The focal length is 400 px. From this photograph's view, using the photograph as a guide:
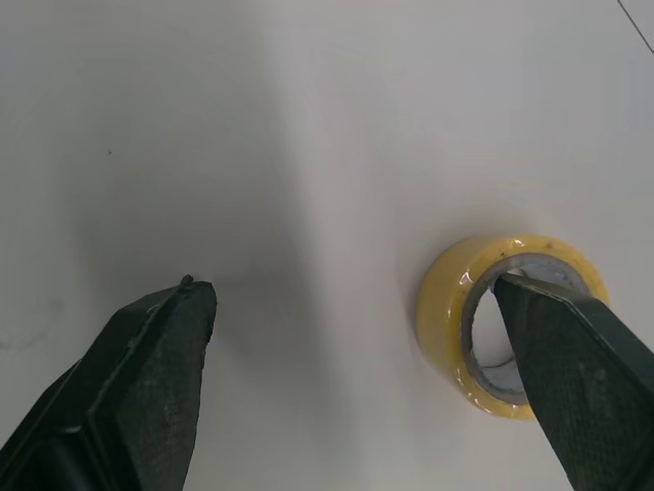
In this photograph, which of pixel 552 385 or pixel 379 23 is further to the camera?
pixel 379 23

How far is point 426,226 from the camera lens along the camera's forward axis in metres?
0.108

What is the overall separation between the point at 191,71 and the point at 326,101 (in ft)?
0.105

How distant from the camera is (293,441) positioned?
0.105 metres

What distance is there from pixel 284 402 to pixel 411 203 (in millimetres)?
62

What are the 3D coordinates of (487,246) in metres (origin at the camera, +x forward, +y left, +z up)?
(0.094, -0.038, 0.001)

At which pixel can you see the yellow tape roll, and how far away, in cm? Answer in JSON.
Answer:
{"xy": [446, 325], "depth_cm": 9.6}

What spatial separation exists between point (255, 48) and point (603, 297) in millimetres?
102

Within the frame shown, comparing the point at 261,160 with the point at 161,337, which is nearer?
the point at 161,337

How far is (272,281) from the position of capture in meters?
0.100

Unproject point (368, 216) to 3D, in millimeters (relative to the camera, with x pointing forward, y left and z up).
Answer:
(104, -11, 9)

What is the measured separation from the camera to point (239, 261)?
9.8 cm

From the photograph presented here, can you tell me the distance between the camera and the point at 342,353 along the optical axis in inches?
4.16

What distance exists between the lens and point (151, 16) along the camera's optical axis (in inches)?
3.47

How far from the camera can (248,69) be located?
0.309 feet

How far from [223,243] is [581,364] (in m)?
0.077

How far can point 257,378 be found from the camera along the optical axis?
101 millimetres
